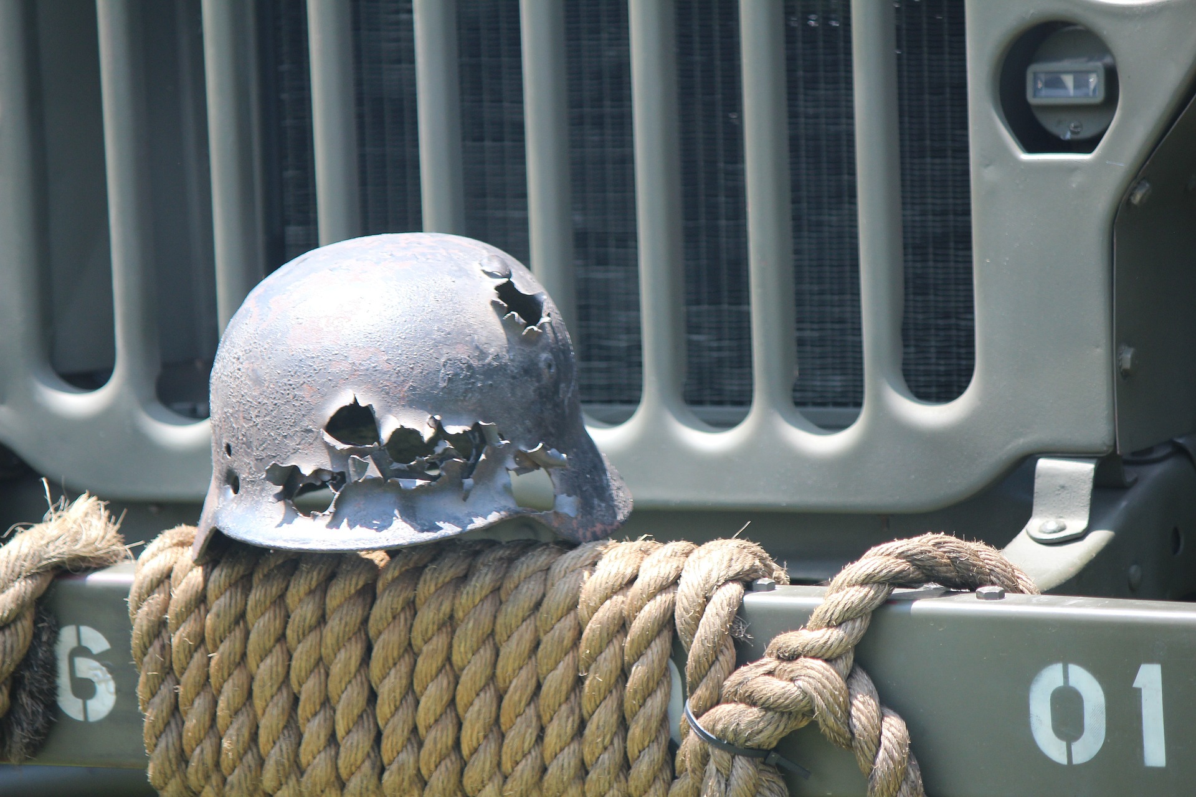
Can you estimate how long the white stenciled number 01 located at <1094, 713> is in feet? Answer in a sentence.
My estimate is 0.3 ft.
Can I get the width of the damaged military helmet located at <400, 401> in feet? Tell me briefly.
Probably around 0.8 ft.
How far is the black zip tie from where the picture was taken in feet? Answer in a sentence.
That's 4.3 ft.
